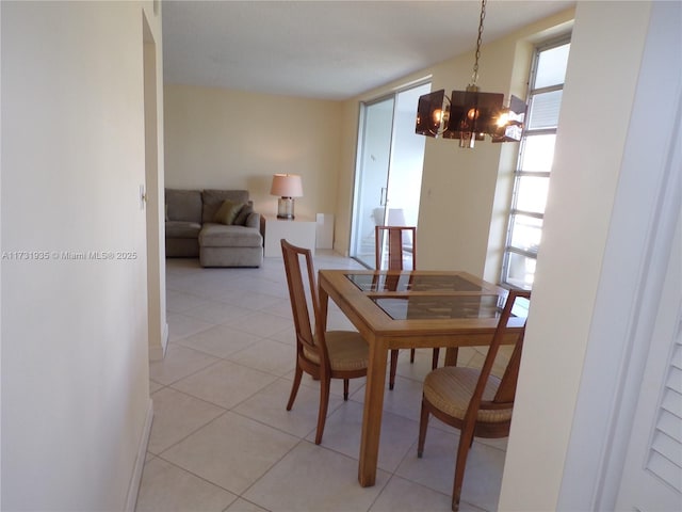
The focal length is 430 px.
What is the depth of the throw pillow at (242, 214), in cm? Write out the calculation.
Opposite edges: (249, 203), (238, 225)
Real size ≈ 34.7 cm
Size in pixels = √((249 - 238)² + (225 - 203)²) = 25 px
Distance from the camera = focal length · real size / size in pixels = 430 · 34.7 / 25 = 596.8 cm
